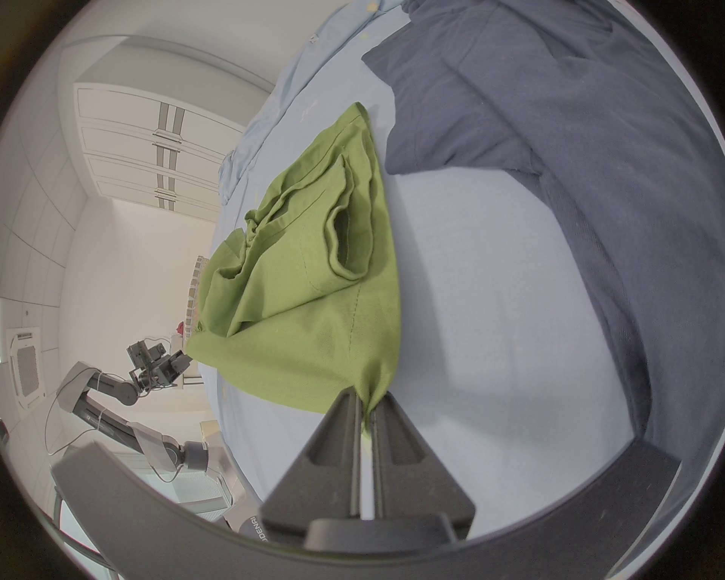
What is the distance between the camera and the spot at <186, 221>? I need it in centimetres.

169

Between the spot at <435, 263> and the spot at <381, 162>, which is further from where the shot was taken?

spot at <381, 162>

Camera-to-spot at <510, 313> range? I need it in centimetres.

6

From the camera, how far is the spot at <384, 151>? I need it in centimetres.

12

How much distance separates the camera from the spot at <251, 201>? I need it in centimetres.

38

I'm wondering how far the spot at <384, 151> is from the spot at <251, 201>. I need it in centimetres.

39

